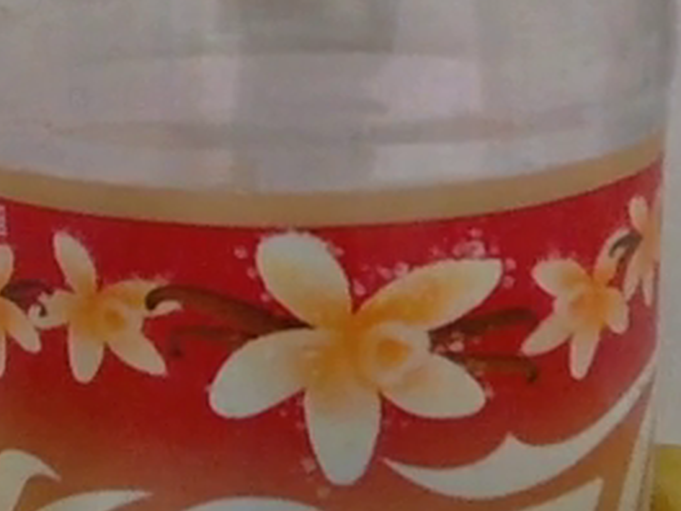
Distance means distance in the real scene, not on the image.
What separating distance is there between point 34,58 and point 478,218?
3.0 centimetres

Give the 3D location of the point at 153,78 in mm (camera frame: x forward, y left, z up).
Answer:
(62, 12, 11)

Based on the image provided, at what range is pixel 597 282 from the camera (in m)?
0.07

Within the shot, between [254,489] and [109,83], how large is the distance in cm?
2.6

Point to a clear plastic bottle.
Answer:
(300, 9)

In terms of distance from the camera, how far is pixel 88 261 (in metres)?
0.06

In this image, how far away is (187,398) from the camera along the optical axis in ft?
0.20

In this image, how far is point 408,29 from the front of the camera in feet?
0.21

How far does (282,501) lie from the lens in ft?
0.21

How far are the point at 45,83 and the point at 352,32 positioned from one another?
20mm

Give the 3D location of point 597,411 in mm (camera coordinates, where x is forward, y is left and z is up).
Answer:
(70, -17, -10)

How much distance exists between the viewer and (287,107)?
6.1cm

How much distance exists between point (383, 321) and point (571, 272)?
13 millimetres

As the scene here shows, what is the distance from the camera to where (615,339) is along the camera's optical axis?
0.07 metres

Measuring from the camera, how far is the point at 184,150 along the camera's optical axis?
6.0 centimetres
